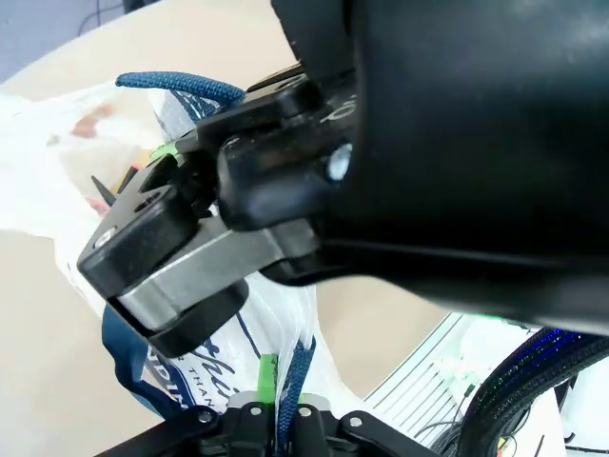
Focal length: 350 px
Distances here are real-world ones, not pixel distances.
distance from the spot at pixel 58,95 to the spot at pixel 10,233: 16.2 cm
camera-to-spot at pixel 80,46 distance: 29.5 cm
measured distance the spot at pixel 80,46 to the spot at pixel 345,327: 47.1 cm
additional distance the spot at pixel 283,66 beyond the spot at pixel 10,233: 10.3 cm
the spot at pixel 345,327 range from camera: 41.7 cm
distance camera to the spot at pixel 285,412: 9.4 cm
the spot at pixel 58,95 observed depth: 29.7 cm
